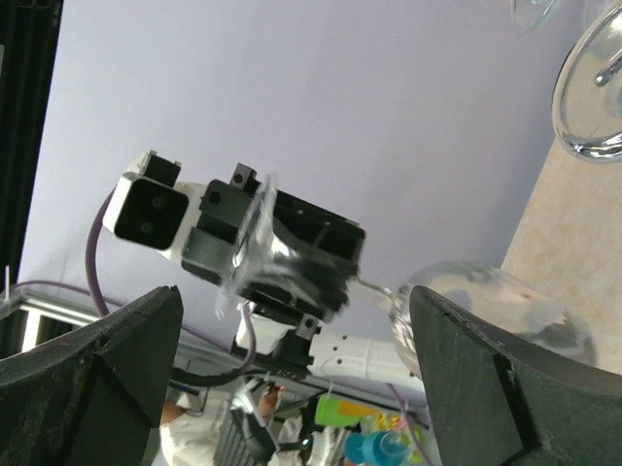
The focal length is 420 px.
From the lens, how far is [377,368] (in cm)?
57.3

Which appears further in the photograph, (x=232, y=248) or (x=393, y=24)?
(x=393, y=24)

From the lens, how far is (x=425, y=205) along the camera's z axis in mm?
843

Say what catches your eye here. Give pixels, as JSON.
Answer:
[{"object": "glass bowl", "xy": [494, 311]}]

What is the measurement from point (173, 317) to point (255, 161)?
2.311 feet

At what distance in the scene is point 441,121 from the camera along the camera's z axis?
80.6 cm

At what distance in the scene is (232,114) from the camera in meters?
0.796

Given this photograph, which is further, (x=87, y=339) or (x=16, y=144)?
(x=16, y=144)

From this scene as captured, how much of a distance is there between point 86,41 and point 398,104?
59.0 cm

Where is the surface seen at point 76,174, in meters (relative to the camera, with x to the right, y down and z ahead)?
(-0.466, -0.117, 0.821)

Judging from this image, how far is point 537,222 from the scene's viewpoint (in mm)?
729

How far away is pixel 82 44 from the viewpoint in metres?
0.759

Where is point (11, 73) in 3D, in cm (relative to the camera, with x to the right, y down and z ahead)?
(-159.9, -85.2, 219.1)

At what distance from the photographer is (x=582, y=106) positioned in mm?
141

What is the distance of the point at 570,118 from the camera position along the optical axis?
144 millimetres

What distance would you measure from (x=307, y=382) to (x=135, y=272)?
0.442 m

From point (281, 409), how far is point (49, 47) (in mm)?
2419

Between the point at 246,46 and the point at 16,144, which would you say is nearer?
the point at 246,46
